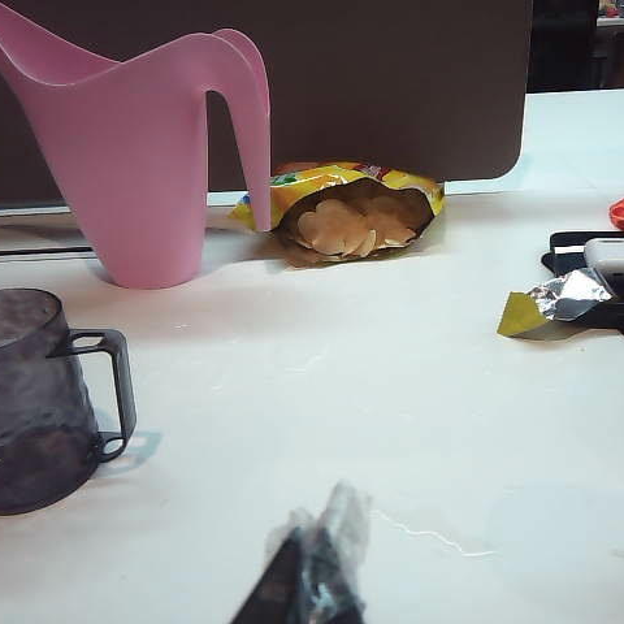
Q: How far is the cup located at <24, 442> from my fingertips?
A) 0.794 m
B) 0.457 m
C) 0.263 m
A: C
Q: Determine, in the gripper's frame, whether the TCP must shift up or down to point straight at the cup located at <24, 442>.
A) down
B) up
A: A
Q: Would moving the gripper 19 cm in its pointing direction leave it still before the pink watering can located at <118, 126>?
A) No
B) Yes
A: B
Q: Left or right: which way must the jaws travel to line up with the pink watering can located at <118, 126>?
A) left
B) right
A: A
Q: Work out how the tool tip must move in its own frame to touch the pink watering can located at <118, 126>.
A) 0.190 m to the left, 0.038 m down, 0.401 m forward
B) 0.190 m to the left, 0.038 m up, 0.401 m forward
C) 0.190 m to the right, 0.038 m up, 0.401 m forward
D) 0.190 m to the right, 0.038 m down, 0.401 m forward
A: A
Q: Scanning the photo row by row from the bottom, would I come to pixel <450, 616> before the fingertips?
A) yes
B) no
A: A
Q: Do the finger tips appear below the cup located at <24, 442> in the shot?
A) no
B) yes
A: B
